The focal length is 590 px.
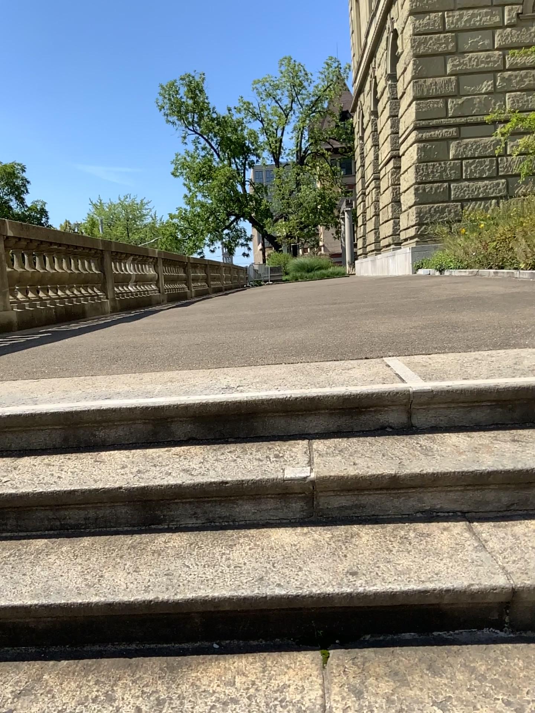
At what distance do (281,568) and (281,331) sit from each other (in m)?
1.94

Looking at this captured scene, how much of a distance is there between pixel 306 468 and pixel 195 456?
34 centimetres

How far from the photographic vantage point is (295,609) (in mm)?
1327

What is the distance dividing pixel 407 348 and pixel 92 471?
1.41 m

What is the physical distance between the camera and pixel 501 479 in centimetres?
156

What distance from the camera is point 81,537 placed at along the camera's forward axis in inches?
63.8

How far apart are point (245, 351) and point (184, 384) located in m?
0.70

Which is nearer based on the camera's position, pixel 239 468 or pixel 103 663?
pixel 103 663

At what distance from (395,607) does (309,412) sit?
71cm

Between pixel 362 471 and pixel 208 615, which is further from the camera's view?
pixel 362 471

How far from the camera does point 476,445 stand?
5.53 feet

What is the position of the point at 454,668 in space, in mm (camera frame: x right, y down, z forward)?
(386, 657, 1219)

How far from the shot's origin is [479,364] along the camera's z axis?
2158 mm

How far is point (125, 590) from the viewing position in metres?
1.33

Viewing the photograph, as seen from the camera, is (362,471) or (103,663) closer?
(103,663)

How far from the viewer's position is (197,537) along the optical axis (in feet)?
5.10

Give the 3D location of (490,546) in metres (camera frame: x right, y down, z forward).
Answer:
(0.54, 0.48, 1.43)

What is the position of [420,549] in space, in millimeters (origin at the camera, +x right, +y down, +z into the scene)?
(370, 480, 1423)

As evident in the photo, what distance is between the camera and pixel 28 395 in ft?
6.63

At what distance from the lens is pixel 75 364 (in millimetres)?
2723

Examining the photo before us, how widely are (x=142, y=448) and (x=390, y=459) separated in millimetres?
755
